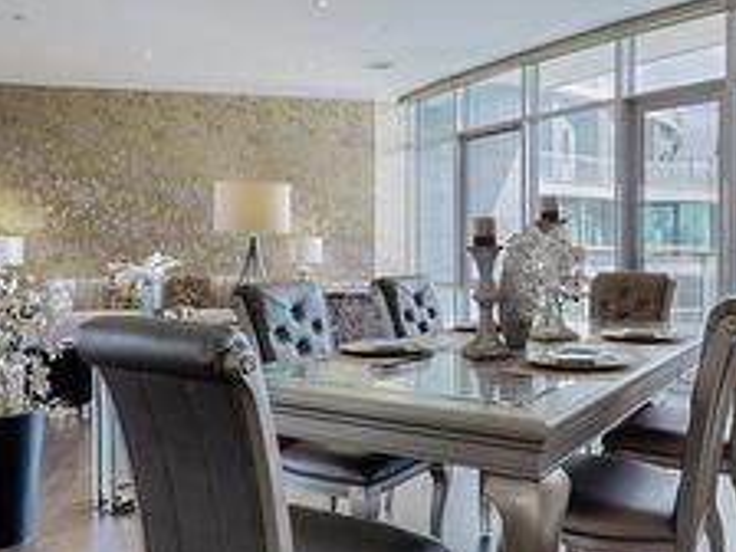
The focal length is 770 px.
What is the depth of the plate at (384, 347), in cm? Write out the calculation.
Opposite edges: (340, 348), (426, 348)
Actual size ≈ 28.2 cm
Size in pixels = 426 - 340 = 86 px
Distance = focal length × actual size / size in pixels = 770 × 28.2 / 86 = 252.5 cm
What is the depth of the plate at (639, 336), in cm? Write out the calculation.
Opposite edges: (602, 336), (677, 336)
Actual size ≈ 28.5 cm
Size in pixels = 677 - 602 = 75 px
Distance = focal length × actual size / size in pixels = 770 × 28.5 / 75 = 292.6 cm
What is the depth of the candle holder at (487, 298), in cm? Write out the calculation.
Opposite edges: (485, 235), (485, 361)
Actual size ≈ 40.2 cm
Size in pixels = 361 - 235 = 126 px
Distance = focal length × actual size / size in pixels = 770 × 40.2 / 126 = 245.7 cm
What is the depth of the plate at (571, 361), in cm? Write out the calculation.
Opposite edges: (526, 357), (629, 363)
Actual size ≈ 30.1 cm
Size in pixels = √((629 - 526)² + (363 - 357)²) = 103 px
Distance = focal length × actual size / size in pixels = 770 × 30.1 / 103 = 225.0 cm
